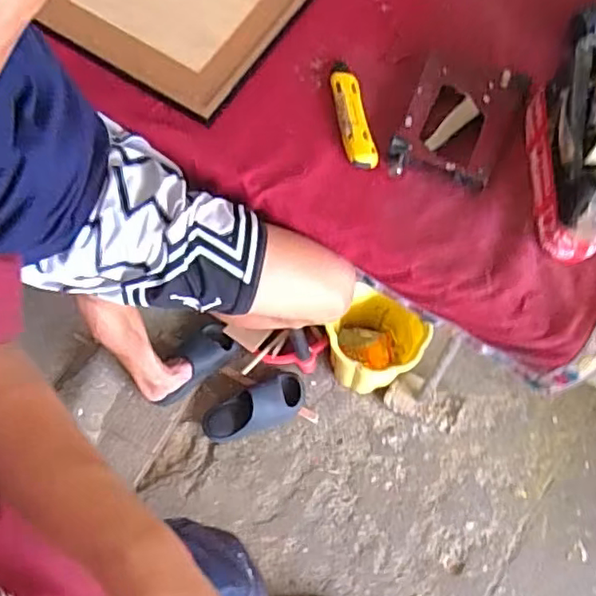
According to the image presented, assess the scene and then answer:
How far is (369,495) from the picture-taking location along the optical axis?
4.248ft

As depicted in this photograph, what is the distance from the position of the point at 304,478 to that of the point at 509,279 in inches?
31.59

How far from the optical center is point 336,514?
1.28 m

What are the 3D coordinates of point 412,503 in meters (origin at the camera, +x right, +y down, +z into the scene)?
(0.266, 0.474, 1.283)

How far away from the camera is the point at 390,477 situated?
131.0cm

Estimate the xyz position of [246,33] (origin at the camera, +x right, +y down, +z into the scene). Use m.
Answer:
(-0.062, -0.315, 0.820)

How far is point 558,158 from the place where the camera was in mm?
672

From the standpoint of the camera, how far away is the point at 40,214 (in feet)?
2.16

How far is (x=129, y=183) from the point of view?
71.4cm

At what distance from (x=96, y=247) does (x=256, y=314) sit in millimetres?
199

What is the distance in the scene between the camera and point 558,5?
868 mm

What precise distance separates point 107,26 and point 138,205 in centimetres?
27.7

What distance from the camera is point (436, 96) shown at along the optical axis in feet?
2.50

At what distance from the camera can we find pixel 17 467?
1.006ft

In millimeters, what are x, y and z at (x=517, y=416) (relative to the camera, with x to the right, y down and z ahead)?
(525, 288, 1366)

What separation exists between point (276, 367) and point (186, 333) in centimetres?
23.4

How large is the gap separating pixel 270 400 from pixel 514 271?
0.80 metres

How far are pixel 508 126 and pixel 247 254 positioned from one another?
1.140 ft
